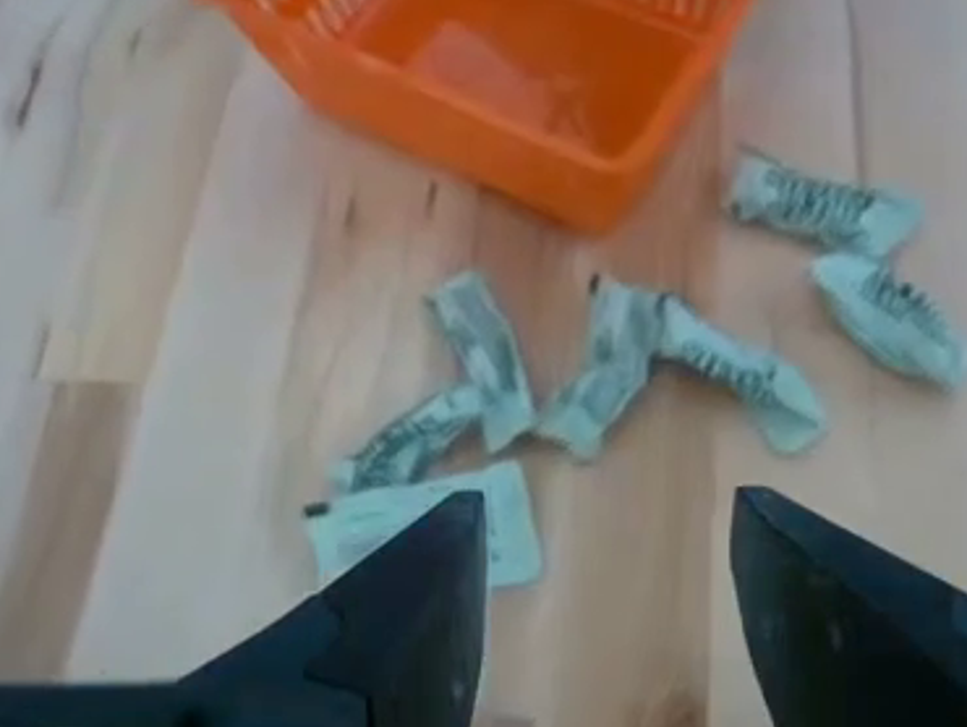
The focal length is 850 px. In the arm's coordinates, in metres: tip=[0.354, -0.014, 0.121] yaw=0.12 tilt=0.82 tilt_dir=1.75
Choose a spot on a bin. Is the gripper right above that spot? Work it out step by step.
Bin: pixel (484, 32)
Spot straight below the gripper: (607, 671)
Error right in the picture ≈ -0.037 m
Error up in the picture ≈ 0.219 m
Picture right, in the arm's axes = (cos(yaw), sin(yaw)) = (cos(0.12), sin(0.12)) = (0.993, 0.120)
Picture up, in the arm's axes = (-sin(yaw), cos(yaw)) = (-0.120, 0.993)
Move = error right * picture right + error up * picture up = -0.037 * (0.993, 0.120) + 0.219 * (-0.120, 0.993) = (-0.063, 0.213) m
Goal = tip + move = (0.354, -0.014) + (-0.063, 0.213) = (0.291, 0.199) m
Distance to move = sqrt((-0.063)^2 + 0.213^2) = 0.222 m
Lined up (within 0.02 m)? 0.222 >= 0.02, so no
